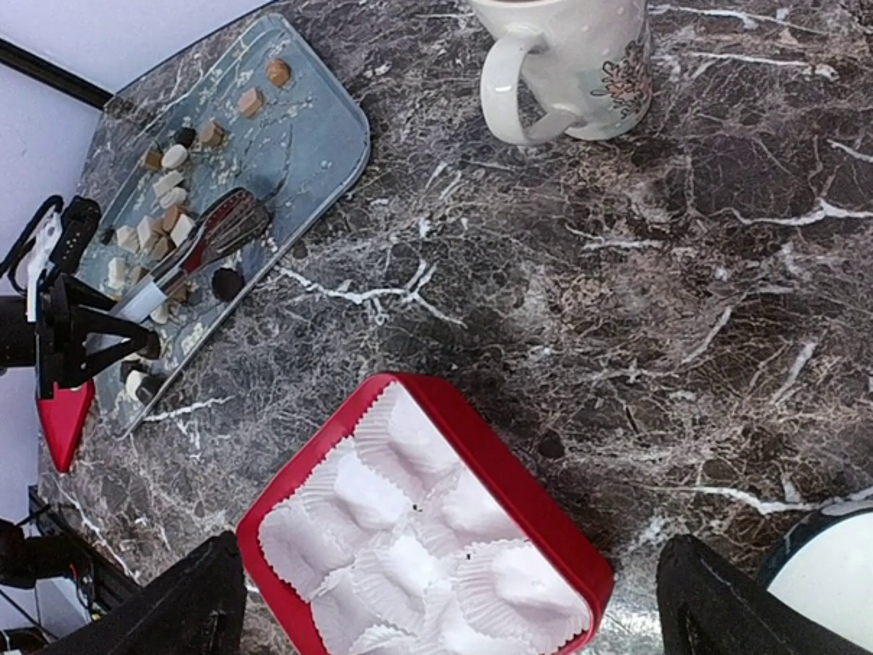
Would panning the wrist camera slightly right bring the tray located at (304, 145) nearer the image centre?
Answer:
no
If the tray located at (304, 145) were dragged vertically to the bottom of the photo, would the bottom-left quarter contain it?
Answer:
yes
